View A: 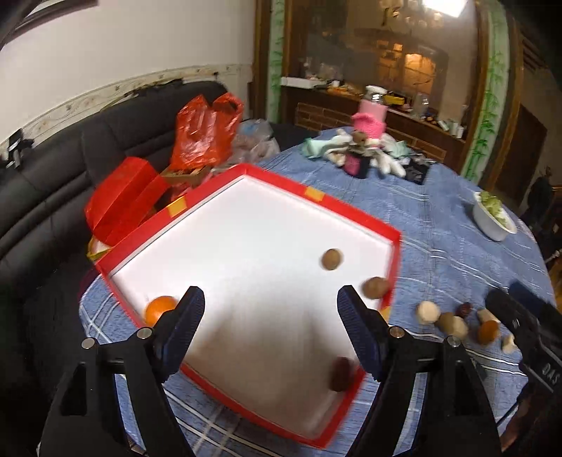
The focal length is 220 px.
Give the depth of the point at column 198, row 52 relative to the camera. 105.3 centimetres
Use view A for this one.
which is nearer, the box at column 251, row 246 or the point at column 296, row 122 the box at column 251, row 246
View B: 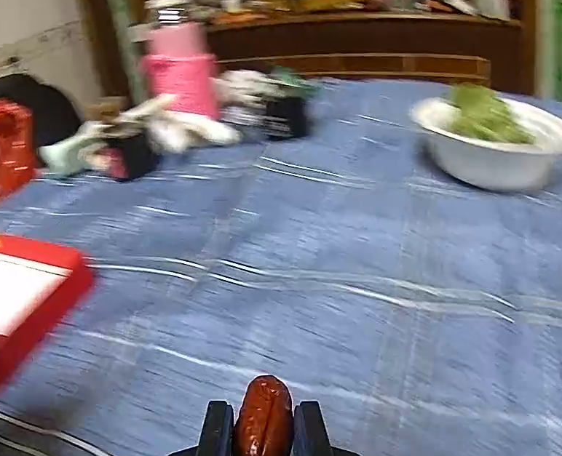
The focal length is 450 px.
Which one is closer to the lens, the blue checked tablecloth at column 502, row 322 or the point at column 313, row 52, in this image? the blue checked tablecloth at column 502, row 322
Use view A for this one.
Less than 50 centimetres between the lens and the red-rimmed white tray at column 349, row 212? yes
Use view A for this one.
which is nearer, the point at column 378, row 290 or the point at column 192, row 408 the point at column 192, row 408
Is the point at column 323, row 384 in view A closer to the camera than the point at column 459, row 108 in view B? yes
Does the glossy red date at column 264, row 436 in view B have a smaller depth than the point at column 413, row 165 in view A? yes
